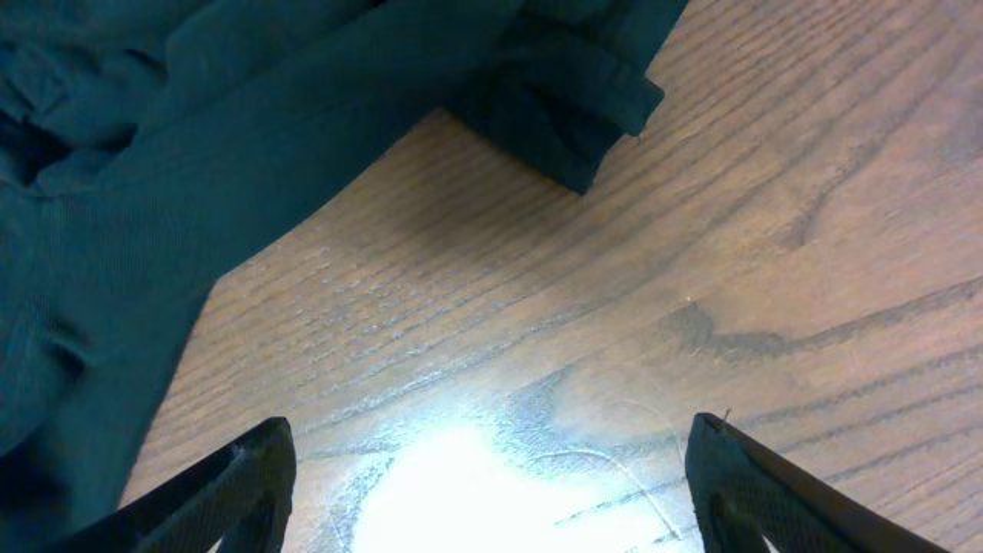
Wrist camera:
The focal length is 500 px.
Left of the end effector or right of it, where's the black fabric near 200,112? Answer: left
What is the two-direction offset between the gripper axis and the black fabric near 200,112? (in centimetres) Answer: left by 11.7 centimetres; up by 4.7 centimetres
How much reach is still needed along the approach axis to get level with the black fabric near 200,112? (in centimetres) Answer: 13.6 centimetres
